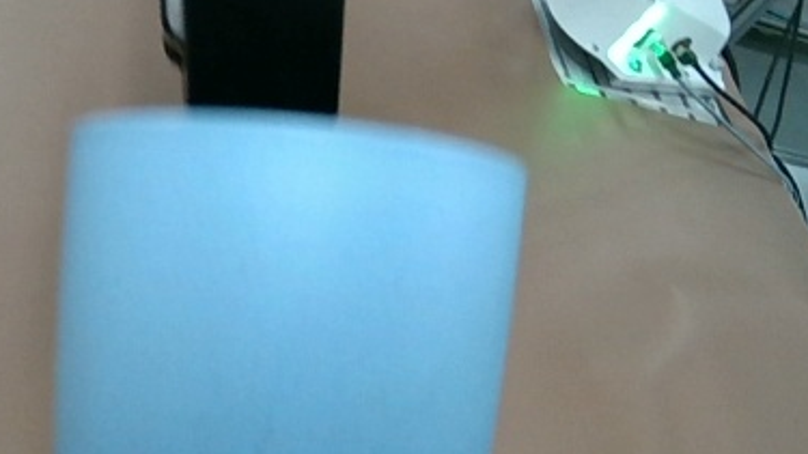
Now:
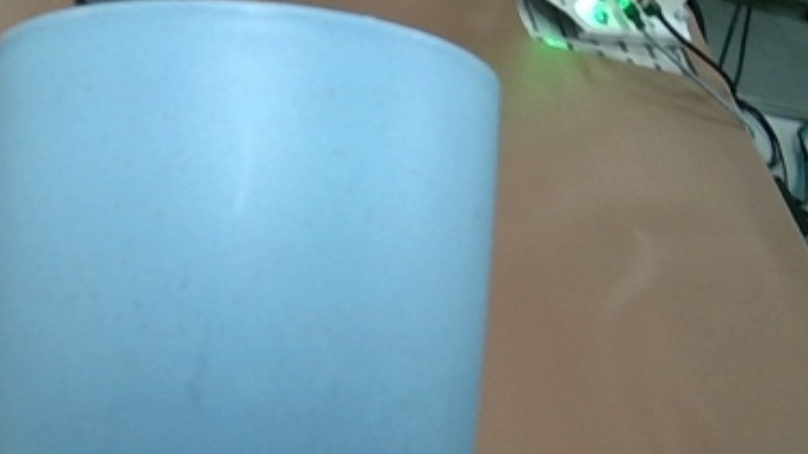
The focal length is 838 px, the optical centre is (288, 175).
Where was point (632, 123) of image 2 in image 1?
[668, 175]
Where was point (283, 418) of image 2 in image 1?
moved
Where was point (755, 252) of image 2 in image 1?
[797, 314]
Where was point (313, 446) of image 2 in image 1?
moved
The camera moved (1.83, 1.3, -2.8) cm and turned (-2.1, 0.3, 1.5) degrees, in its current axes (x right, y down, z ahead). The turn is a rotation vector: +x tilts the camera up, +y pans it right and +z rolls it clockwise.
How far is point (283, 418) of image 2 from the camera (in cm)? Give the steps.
Match in image 1: it moved, so can't triangulate
Depth by eye ≈ 9.8 cm
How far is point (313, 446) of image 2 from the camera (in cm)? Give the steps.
Match in image 1: it moved, so can't triangulate
Depth by eye ≈ 9.9 cm
